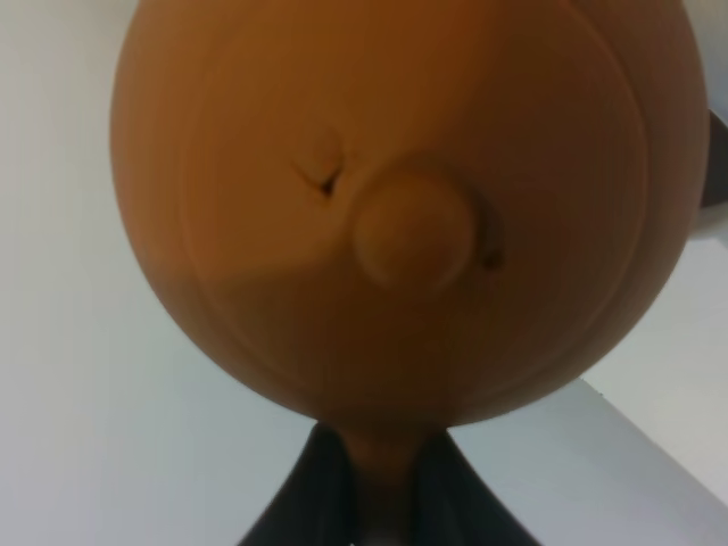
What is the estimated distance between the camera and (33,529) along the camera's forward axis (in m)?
0.360

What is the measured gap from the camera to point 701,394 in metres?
0.291

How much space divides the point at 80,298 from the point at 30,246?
33mm

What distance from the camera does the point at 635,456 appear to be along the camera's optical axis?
0.335m

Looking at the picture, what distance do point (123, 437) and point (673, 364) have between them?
0.261 meters

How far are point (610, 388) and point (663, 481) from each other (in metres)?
0.057

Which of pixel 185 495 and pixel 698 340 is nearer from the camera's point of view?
pixel 698 340

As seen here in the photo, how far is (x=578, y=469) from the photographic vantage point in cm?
33.7

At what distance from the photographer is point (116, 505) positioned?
36.1 cm

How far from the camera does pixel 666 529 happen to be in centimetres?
34.4

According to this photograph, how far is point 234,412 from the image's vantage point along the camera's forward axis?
1.123 feet

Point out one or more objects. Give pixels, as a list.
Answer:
- brown teapot [398, 215]

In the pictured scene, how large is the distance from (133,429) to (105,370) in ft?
0.111

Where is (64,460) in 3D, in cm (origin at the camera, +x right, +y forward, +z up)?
(-15.1, 35.4, -9.7)

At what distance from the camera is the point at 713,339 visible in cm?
26.4

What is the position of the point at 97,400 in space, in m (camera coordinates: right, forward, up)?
(-0.132, 0.348, -0.066)

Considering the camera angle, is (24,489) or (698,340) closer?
(698,340)
